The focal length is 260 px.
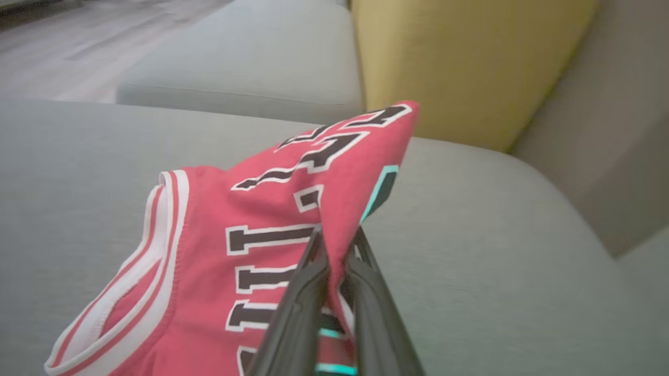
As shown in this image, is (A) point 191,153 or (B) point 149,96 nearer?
(A) point 191,153

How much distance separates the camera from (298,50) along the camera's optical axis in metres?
0.672

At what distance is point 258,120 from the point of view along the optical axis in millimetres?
392

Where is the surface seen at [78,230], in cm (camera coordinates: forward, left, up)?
(22.2, 22.9, -1.9)

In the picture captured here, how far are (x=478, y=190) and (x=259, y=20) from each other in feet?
2.959

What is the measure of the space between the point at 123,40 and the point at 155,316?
2.262 meters

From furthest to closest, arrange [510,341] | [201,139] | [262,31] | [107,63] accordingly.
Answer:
[107,63] > [262,31] > [201,139] > [510,341]

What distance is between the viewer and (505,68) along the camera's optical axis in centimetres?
42.4

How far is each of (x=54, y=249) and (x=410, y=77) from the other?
0.525 meters

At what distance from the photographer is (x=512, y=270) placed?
0.835 ft

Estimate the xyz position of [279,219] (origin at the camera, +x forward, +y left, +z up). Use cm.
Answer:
(11.0, 2.4, -0.4)

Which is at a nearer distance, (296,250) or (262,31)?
(296,250)

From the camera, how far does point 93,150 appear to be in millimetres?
297

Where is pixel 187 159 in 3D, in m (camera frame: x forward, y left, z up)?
(0.301, 0.174, 0.059)

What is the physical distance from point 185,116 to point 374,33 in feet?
1.672

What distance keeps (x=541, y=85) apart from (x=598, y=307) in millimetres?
396

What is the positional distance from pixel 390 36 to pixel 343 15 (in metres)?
0.810

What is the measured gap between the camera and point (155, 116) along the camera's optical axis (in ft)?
1.215

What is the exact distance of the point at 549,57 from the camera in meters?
0.409

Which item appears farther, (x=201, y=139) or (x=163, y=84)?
(x=163, y=84)

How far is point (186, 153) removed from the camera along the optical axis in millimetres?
309

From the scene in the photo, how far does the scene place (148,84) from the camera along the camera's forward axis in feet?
1.720

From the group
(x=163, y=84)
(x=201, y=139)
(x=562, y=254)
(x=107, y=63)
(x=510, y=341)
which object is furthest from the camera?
(x=107, y=63)
